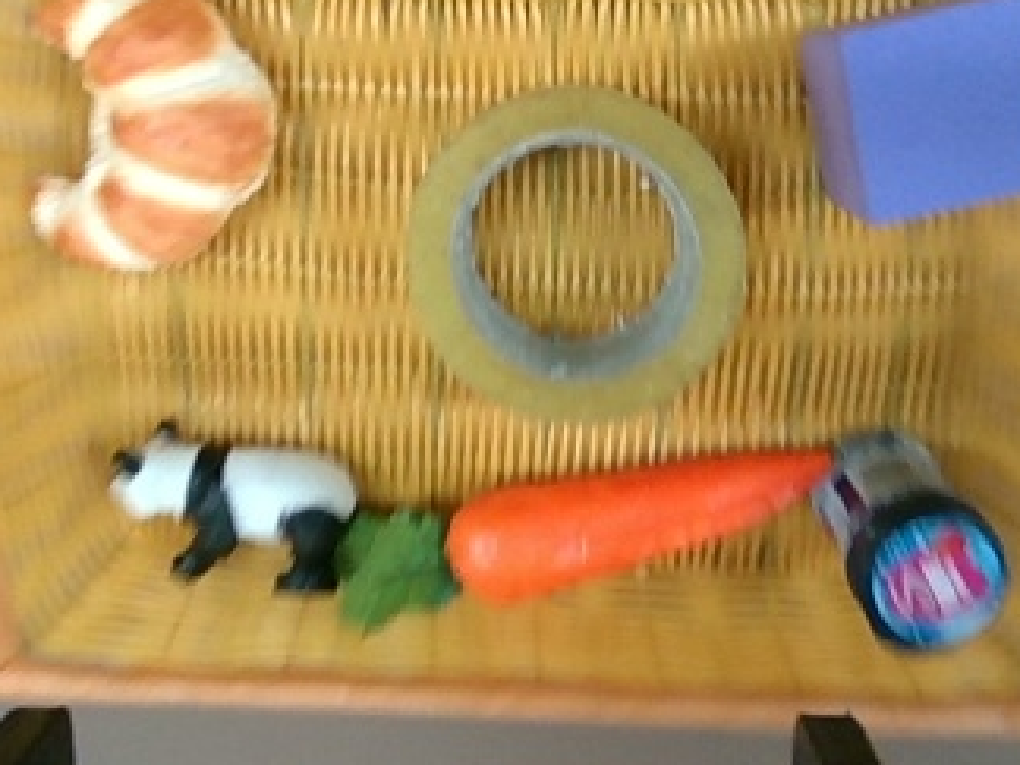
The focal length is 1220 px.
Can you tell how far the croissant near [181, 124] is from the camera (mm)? It's 391 mm away.
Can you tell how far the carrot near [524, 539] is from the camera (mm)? It's 442 mm away.
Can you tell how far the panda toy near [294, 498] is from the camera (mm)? It's 439 mm away.
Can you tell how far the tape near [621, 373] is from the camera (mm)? It's 410 mm away.
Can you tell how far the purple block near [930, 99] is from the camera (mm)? It's 371 mm away.
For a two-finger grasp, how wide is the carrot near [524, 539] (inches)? It's about 1.3 in across.
